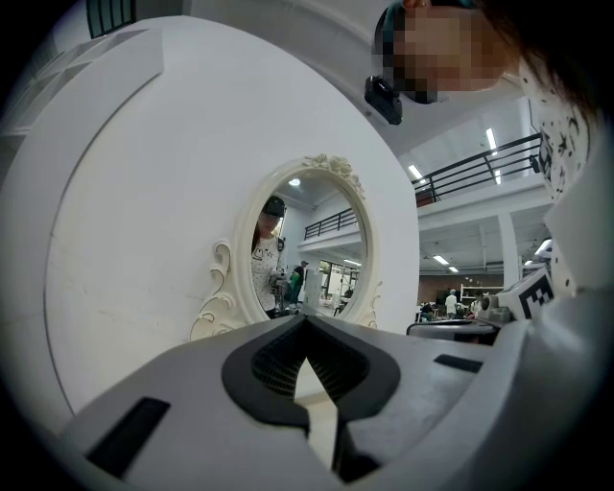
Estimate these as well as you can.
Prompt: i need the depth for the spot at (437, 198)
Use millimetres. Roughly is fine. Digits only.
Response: 2615

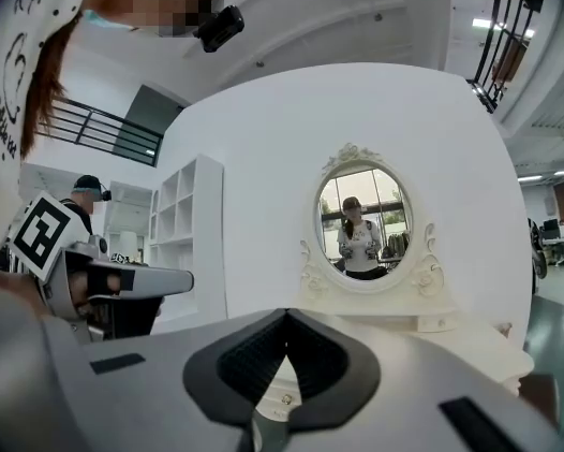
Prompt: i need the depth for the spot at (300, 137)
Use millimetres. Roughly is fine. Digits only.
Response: 943

